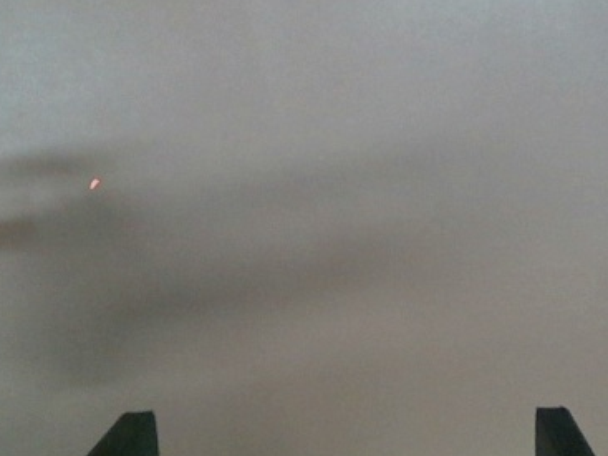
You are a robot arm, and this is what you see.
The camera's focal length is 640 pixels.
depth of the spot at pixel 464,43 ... 59.3cm
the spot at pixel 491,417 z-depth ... 69.7cm
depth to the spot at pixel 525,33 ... 57.9cm
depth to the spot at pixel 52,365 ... 78.6cm
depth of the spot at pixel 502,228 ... 63.6cm
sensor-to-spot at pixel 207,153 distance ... 67.6cm
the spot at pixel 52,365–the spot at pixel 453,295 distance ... 46.5cm
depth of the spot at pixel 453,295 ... 66.7cm
